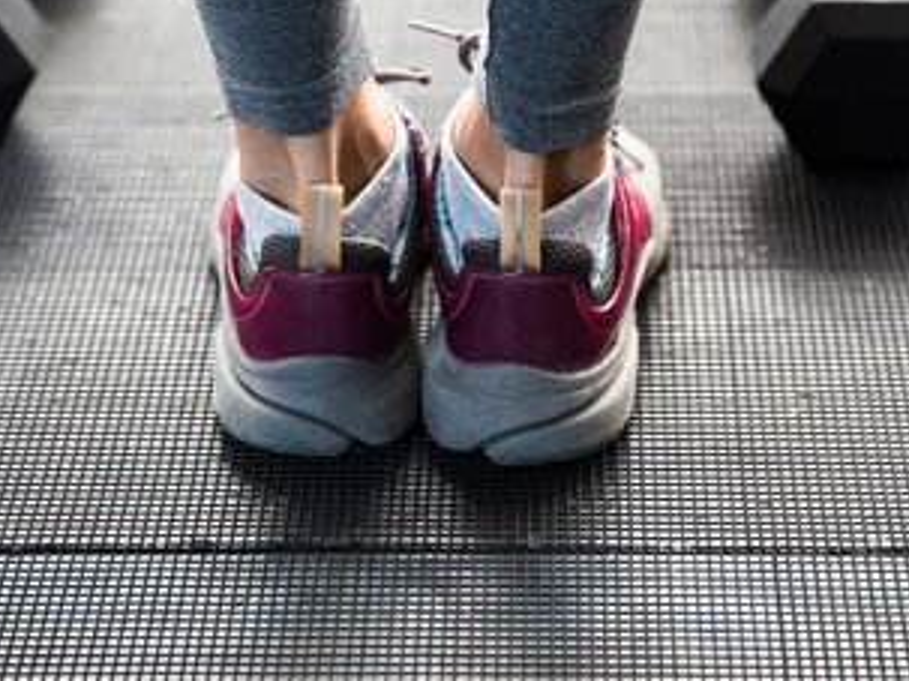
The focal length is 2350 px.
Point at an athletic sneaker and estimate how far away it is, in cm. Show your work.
Position in the image: (319, 310)
Edges: (286, 451), (388, 97)
Apparent size = √((388 - 286)² + (451 - 97)²) = 368 px
Actual size ≈ 16.1 cm
Distance from the camera = focal length · actual size / apparent size = 2350 · 16.1 / 368 = 102.8 cm
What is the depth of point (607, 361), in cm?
103.9
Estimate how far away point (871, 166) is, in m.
1.182
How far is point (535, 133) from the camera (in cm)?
93.0
